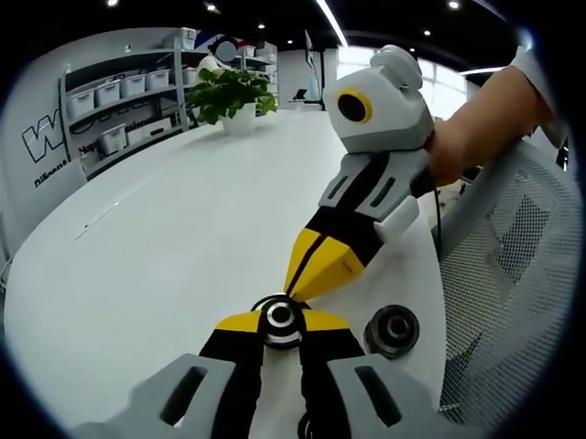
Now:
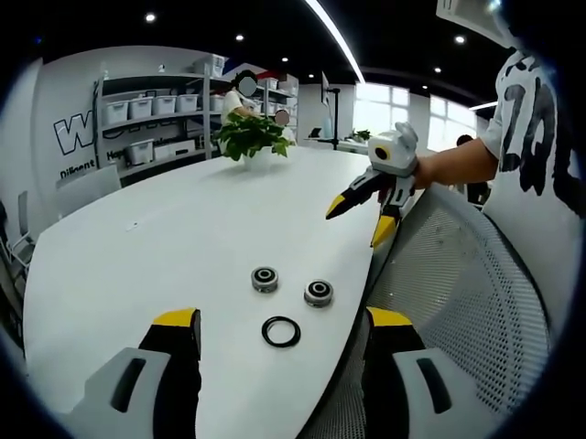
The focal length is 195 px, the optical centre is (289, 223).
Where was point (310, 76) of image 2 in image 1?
[289, 42]
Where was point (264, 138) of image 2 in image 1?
[245, 94]
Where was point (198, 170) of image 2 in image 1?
[173, 143]
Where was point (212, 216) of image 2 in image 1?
[180, 196]
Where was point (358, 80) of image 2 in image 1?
[340, 44]
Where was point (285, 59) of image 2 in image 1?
[261, 26]
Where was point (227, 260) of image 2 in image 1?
[202, 276]
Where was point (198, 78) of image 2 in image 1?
[168, 53]
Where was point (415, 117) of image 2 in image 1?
hidden
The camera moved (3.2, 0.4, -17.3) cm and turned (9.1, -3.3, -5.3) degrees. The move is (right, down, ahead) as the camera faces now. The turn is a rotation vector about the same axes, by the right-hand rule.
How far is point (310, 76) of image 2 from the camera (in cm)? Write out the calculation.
In image 1: (289, 42)
Lens distortion: too large to triangulate
Depth by eye ≈ 436.6 cm
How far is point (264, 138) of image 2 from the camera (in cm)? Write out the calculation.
In image 1: (245, 94)
Lens distortion: too large to triangulate
Depth by eye ≈ 82.8 cm
